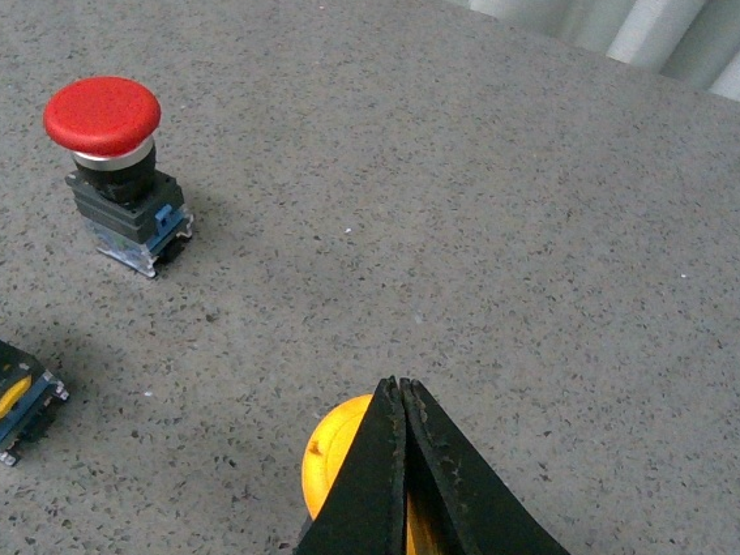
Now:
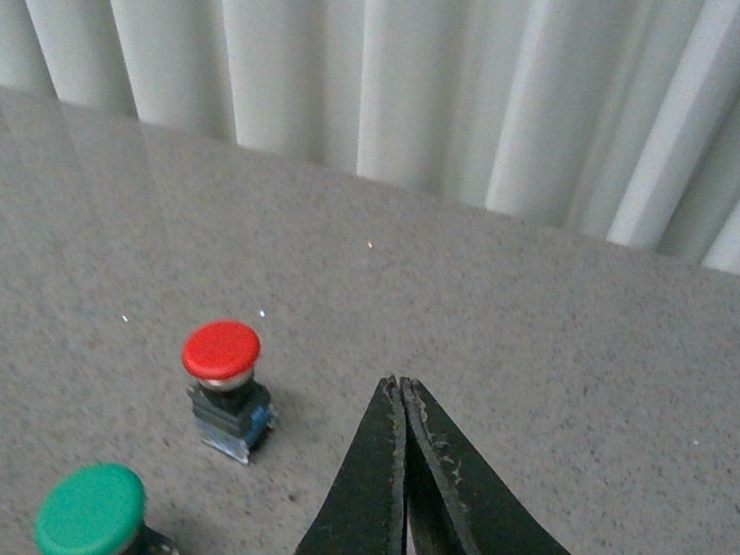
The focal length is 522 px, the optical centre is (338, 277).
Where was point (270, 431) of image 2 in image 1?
[186, 241]
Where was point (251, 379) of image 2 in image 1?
[149, 161]
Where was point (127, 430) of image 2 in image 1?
out of view
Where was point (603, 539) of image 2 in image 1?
[574, 373]
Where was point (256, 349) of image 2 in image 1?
[154, 118]
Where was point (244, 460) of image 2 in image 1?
[150, 273]
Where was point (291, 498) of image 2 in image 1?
[209, 318]
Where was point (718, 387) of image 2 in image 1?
[713, 219]
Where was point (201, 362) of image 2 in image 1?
[71, 127]
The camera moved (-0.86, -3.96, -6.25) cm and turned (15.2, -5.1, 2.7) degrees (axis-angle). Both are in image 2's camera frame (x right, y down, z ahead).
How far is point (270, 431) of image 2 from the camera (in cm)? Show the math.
In image 1: (186, 241)
Lens distortion: small
Corrected for the turn = (186, 241) rotated by (-15.2, 5.1, -2.7) degrees = (235, 386)
Shift in y = 386 - 431 = -45 px
Pixels from centre = 386 - 277 = 109 px
Depth = (focal length * move down - pixels from centre * move ahead) / shift = (522 * (-3.96) - 109 * (-6.25)) / (-45) = (-2067.12 - (-681.25)) / (-45) = -1385.87 / (-45) = 30.8 cm
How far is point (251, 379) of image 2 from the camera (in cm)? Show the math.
In image 1: (149, 161)
Lens distortion: small
Corrected for the turn = (149, 161) rotated by (-15.2, 5.1, -2.7) degrees = (202, 310)
Shift in y = 310 - 379 = -69 px
Pixels from centre = 310 - 277 = 33 px
Depth = (focal length * move down - pixels from centre * move ahead) / shift = (522 * (-3.96) - 33 * (-6.25)) / (-69) = (-2067.12 - (-206.25)) / (-69) = -1860.87 / (-69) = 27.0 cm
